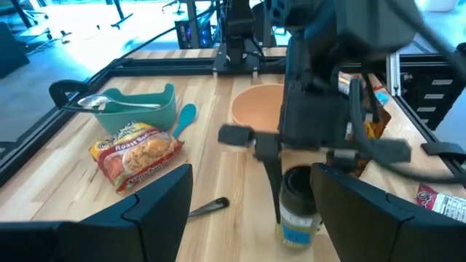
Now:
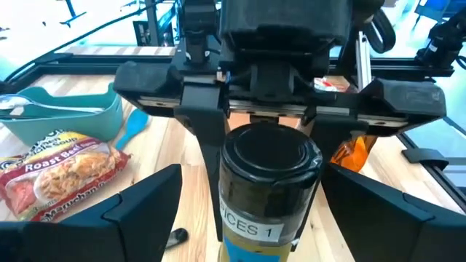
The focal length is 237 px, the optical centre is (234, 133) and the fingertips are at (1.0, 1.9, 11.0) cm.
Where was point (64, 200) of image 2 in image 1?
[140, 172]
